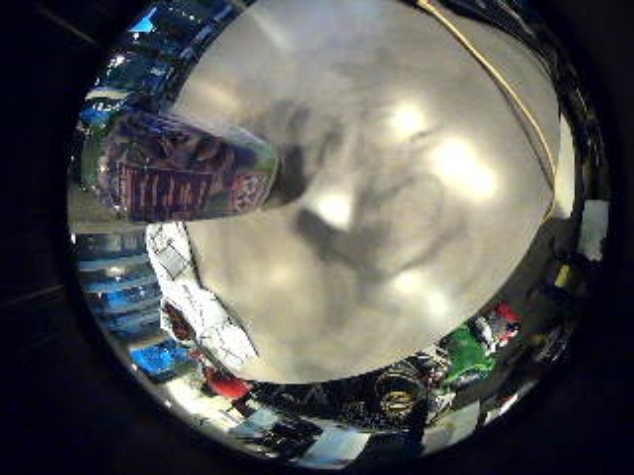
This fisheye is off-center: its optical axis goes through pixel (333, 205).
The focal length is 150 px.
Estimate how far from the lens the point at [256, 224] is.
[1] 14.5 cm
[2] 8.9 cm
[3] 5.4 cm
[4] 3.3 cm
[1]

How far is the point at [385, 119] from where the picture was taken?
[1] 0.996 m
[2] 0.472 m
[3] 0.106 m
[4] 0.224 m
[3]

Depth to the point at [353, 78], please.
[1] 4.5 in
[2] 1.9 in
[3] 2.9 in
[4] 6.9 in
[1]

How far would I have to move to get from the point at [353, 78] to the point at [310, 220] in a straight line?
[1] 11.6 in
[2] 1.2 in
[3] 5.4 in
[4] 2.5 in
[3]

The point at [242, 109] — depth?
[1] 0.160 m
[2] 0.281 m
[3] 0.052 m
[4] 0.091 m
[1]

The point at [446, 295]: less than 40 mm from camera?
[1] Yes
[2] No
[2]

